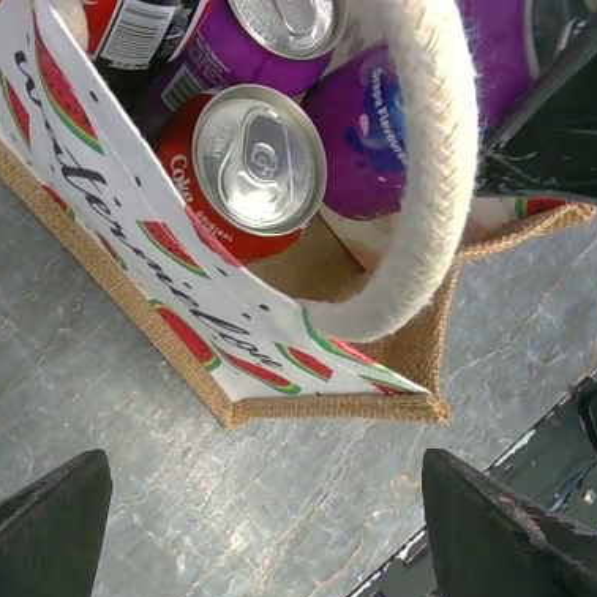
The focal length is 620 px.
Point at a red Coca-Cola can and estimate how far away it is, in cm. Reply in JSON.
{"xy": [242, 157], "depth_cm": 21.4}
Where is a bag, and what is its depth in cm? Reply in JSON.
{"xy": [0, 67], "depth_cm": 22.2}
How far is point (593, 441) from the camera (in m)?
0.483
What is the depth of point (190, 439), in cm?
32.8
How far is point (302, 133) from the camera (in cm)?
22.6
